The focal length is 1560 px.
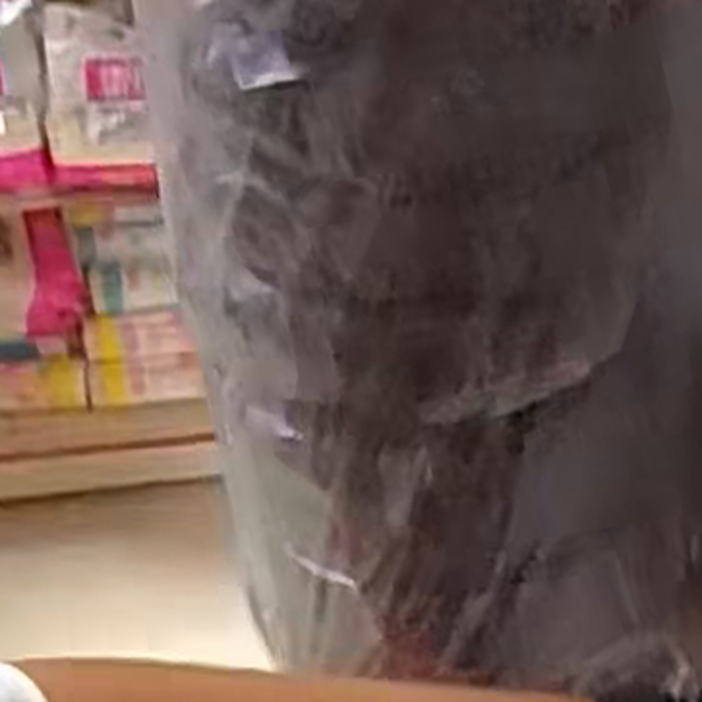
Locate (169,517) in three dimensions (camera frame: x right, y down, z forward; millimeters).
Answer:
(-256, 234, 2184)

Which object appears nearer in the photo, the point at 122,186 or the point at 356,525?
the point at 356,525

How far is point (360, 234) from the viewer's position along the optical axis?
1.891 feet

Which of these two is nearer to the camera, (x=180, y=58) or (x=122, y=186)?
(x=180, y=58)

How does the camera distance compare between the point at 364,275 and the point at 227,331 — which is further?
the point at 227,331

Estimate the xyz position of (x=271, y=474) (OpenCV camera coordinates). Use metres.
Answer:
(-0.033, 0.052, 0.652)

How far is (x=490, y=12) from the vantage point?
1.769 ft

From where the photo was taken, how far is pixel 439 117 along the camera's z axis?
553mm

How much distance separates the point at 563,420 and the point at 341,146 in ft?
0.516

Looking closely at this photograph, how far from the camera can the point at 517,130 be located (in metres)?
0.565

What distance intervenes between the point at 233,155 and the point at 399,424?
4.71 inches

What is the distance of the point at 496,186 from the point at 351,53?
2.87 inches

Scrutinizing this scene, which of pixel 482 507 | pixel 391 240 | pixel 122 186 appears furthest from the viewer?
pixel 122 186

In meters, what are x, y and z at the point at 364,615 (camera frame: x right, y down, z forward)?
(0.006, 0.116, 0.678)

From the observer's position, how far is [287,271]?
60.5 cm

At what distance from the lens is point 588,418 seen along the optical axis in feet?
2.132

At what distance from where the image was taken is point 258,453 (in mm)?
652

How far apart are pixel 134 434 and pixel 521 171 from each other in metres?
1.571

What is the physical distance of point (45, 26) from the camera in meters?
1.739

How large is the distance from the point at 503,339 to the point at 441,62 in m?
0.116

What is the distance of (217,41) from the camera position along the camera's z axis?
57.0 cm

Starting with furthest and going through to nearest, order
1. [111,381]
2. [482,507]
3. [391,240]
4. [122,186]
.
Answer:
[111,381], [122,186], [482,507], [391,240]

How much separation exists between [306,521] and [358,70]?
19.7 cm
